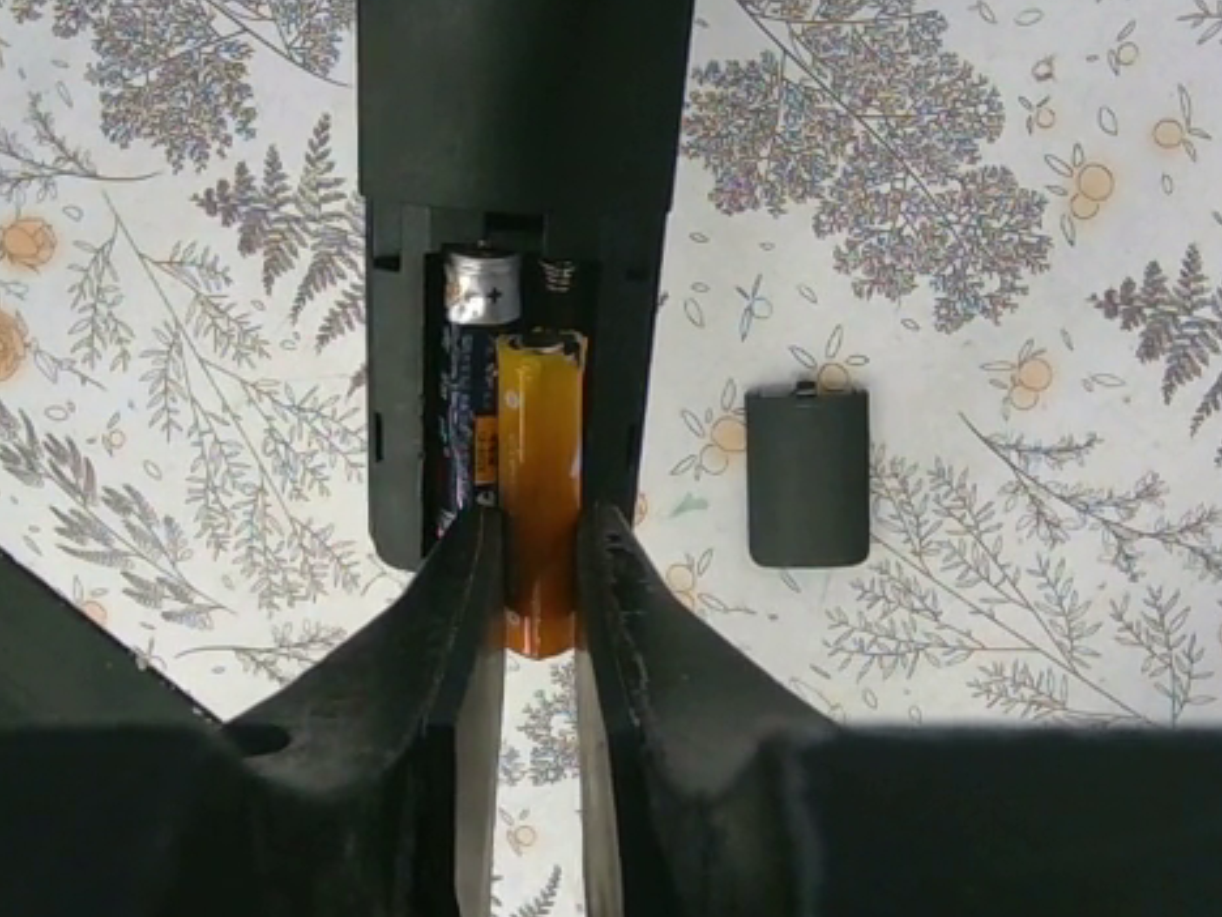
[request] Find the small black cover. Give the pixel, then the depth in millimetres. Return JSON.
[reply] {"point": [805, 479], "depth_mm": 357}
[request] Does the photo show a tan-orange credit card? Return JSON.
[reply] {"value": false}
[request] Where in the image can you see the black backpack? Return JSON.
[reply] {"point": null}
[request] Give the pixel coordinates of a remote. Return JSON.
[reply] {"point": [523, 113]}
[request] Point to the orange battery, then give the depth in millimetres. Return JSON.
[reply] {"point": [547, 468], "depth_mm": 135}
